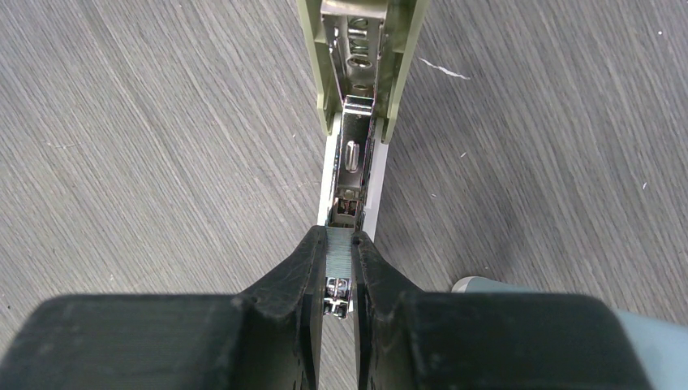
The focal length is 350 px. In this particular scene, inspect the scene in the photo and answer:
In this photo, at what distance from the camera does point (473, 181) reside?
0.176m

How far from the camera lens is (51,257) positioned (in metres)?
0.206

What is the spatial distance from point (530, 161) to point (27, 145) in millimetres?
269

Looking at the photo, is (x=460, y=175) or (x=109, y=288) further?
(x=109, y=288)

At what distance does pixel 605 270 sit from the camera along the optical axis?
0.589 ft

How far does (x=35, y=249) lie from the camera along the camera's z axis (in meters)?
0.206

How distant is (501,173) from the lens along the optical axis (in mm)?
174

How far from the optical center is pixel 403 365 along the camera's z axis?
3.8 centimetres

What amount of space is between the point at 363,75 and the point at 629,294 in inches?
7.14

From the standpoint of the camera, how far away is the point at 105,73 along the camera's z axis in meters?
0.181

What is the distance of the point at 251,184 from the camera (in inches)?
7.34

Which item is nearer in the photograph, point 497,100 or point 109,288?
point 497,100

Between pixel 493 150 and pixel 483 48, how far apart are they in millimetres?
48

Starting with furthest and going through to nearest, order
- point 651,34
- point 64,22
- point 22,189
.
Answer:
point 22,189, point 64,22, point 651,34

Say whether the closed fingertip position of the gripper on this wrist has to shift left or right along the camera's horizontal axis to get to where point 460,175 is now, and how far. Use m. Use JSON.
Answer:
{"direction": "right", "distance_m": 0.061}

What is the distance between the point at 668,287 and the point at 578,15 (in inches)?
5.64

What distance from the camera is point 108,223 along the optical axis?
0.650 ft

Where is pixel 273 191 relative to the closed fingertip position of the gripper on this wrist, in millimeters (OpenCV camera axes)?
(-36, -19, 37)

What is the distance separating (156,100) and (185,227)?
0.226 ft

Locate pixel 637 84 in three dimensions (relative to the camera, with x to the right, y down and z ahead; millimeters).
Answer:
(135, -52, 161)

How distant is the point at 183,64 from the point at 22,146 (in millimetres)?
107

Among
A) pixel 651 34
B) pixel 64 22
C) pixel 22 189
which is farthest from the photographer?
pixel 22 189

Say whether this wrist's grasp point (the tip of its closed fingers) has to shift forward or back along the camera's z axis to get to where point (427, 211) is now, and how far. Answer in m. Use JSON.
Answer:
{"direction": "forward", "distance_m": 0.032}

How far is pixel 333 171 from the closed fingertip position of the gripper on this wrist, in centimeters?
2.8

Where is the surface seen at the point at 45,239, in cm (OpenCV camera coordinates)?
(-17.7, 2.5, 20.4)

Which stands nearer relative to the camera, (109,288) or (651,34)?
(651,34)

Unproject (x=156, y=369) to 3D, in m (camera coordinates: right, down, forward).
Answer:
(-0.016, 0.015, 0.030)
